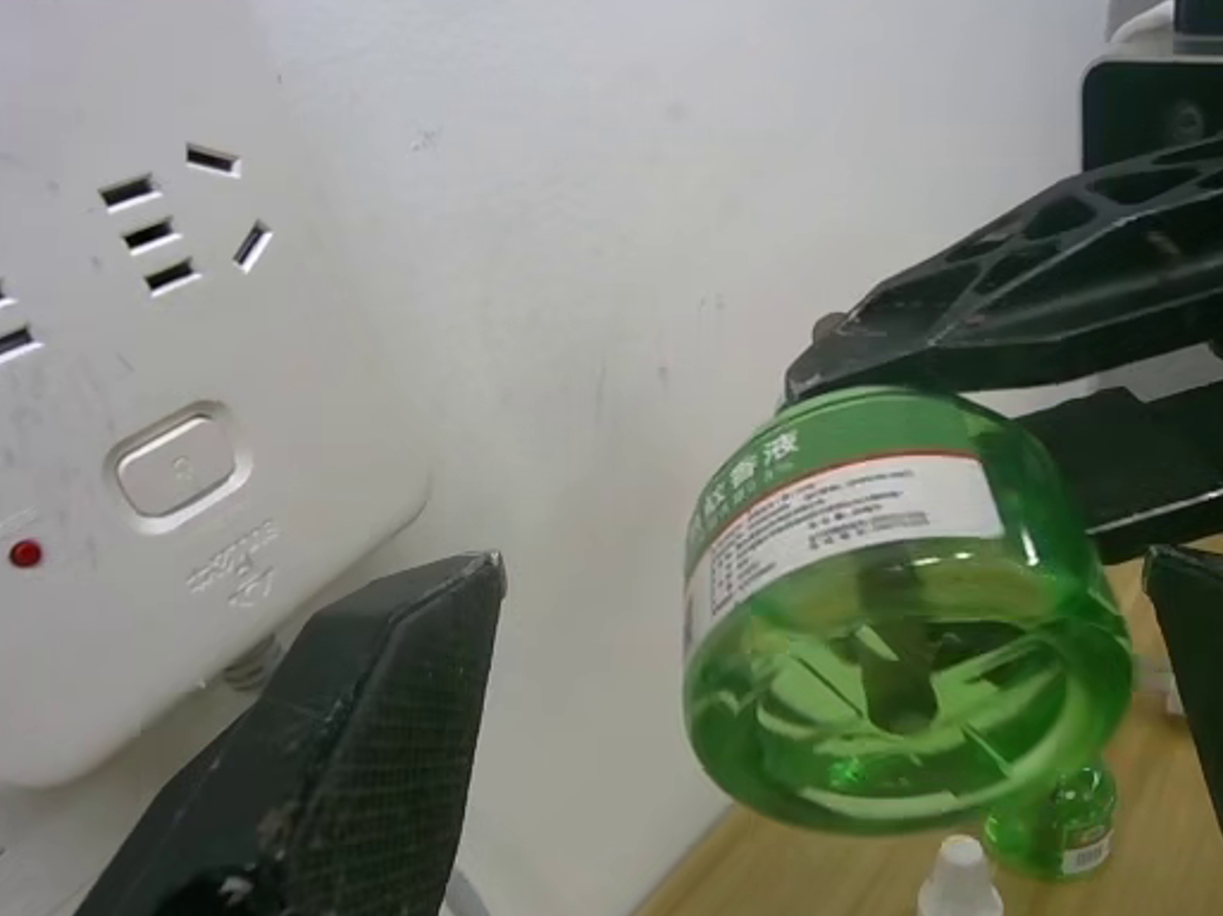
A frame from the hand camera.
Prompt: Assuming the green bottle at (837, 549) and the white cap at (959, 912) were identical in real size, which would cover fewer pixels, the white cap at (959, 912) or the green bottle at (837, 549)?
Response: the white cap

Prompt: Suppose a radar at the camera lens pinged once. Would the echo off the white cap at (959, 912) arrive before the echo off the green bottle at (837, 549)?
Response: no

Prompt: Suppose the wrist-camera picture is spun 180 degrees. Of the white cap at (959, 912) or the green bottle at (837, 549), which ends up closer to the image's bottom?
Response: the green bottle

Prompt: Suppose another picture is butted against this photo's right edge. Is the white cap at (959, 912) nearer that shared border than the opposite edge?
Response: yes

